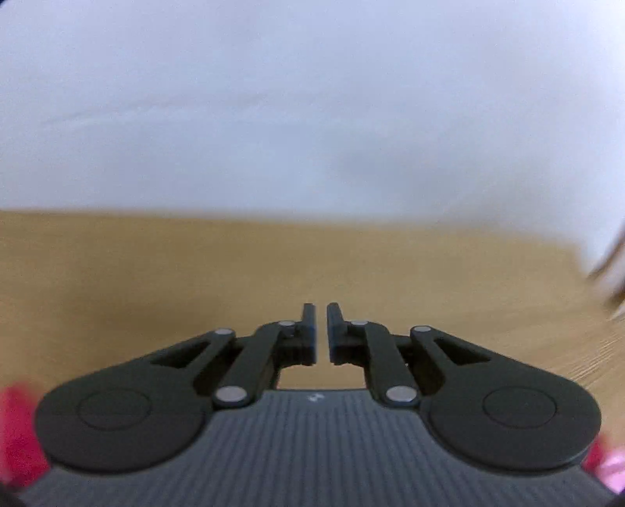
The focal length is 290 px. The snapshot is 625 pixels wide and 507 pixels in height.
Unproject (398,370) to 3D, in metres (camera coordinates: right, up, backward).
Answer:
(0.021, -0.027, -0.071)

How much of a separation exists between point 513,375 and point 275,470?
0.205 feet

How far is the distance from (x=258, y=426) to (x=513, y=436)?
0.055 meters

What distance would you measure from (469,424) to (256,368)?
54 mm

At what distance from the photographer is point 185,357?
3.15 inches

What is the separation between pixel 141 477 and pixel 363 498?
40 millimetres

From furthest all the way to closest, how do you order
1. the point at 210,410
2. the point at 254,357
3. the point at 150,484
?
the point at 254,357 → the point at 210,410 → the point at 150,484

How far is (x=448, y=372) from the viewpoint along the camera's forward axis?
0.067 m

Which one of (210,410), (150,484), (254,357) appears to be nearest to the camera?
(150,484)

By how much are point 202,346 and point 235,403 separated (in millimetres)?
32

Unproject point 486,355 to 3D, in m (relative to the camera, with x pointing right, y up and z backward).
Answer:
(0.050, -0.026, -0.074)

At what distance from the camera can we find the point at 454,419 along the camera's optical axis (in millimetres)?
52

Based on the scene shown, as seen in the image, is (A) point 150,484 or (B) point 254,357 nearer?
(A) point 150,484

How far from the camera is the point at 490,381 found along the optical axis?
0.061 metres

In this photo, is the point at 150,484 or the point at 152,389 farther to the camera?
the point at 152,389

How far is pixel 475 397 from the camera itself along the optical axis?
57 millimetres

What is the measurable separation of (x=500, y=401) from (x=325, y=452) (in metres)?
0.042

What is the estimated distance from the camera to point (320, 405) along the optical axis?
0.060 metres

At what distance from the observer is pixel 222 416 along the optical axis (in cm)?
5.5

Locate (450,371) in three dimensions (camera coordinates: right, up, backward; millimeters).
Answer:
(35, -27, -68)

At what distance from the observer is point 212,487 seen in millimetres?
37

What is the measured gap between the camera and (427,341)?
0.282ft
